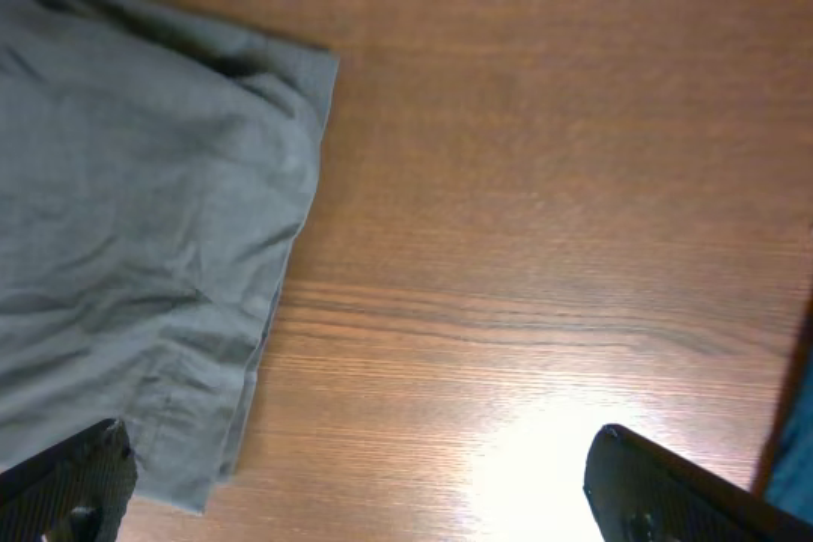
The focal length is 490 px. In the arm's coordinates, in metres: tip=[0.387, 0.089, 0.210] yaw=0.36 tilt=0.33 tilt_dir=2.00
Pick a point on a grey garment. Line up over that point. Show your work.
Grey garment: pixel (104, 122)
Going straight down, the gripper lands at: (370, 289)
Gap right in the picture: about -0.170 m
Gap up in the picture: about 0.106 m
Picture right, in the arm's axes = (cos(yaw), sin(yaw)) = (cos(0.36), sin(0.36)) = (0.936, 0.352)
Picture up, in the arm's axes = (-sin(yaw), cos(yaw)) = (-0.352, 0.936)
Move = gap right * picture right + gap up * picture up = -0.170 * (0.936, 0.352) + 0.106 * (-0.352, 0.936) = (-0.196, 0.039) m
Goal = tip + move = (0.387, 0.089) + (-0.196, 0.039) = (0.191, 0.128) m
Length of the move = sqrt((-0.196)^2 + 0.039^2) = 0.200 m
Lined up before moving (within 0.02 m)? 0.200 >= 0.02, so no
